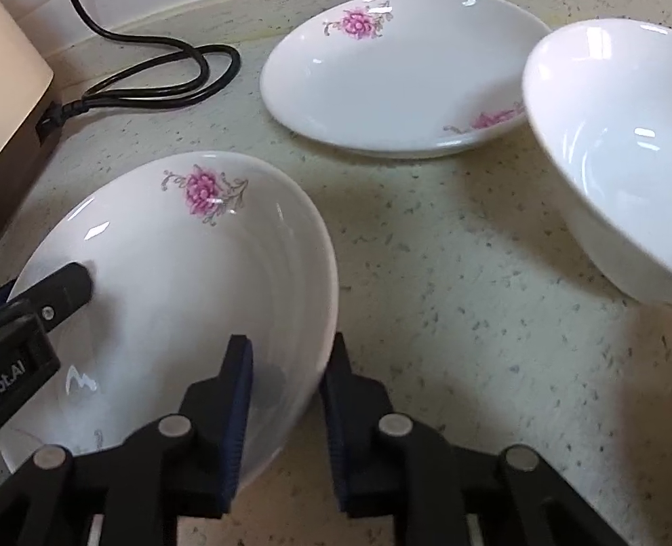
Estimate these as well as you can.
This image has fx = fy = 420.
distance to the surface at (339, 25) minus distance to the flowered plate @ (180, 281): 2 inches
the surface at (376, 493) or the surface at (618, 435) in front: the surface at (376, 493)
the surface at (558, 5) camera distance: 8 inches
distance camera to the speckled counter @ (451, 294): 5 inches
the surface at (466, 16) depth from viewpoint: 8 inches
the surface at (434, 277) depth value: 5 inches
